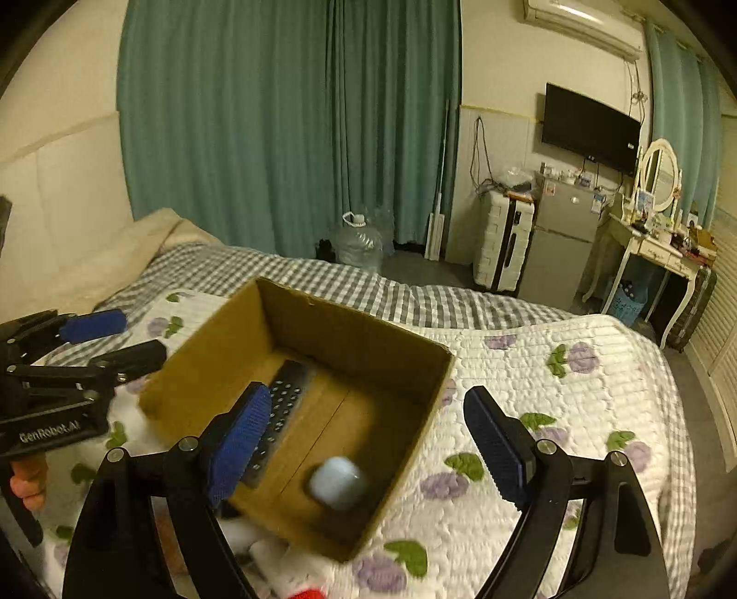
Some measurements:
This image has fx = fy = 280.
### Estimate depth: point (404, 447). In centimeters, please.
Somewhere near 26.7 centimeters.

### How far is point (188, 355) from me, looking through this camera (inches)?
Roughly 9.0 inches from the viewpoint.

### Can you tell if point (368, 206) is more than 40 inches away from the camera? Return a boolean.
true

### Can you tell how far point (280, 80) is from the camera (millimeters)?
1167 millimeters from the camera.

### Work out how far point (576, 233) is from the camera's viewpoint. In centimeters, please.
Close to 126.6 centimeters.

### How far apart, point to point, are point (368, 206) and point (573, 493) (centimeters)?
Estimated: 226.0 centimeters.

